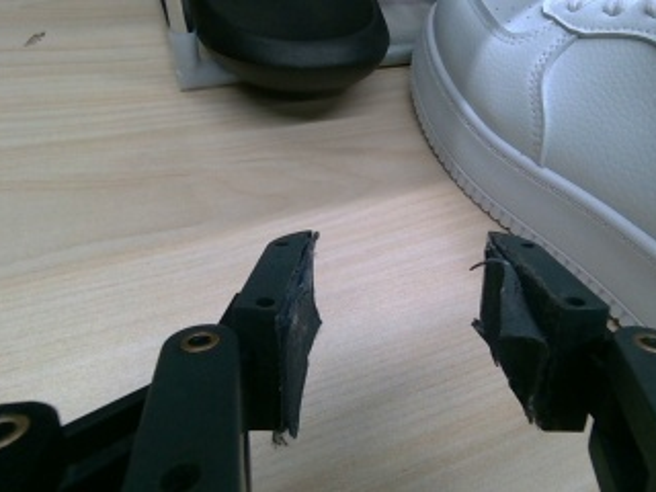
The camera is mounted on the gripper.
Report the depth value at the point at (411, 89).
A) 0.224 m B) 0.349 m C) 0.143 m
A) 0.224 m
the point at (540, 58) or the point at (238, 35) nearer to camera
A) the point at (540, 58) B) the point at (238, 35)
A) the point at (540, 58)
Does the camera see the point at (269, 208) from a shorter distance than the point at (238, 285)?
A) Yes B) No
B) No
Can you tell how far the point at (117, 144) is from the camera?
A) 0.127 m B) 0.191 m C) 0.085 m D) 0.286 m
B) 0.191 m
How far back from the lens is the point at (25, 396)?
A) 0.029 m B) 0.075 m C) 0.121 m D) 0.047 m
C) 0.121 m
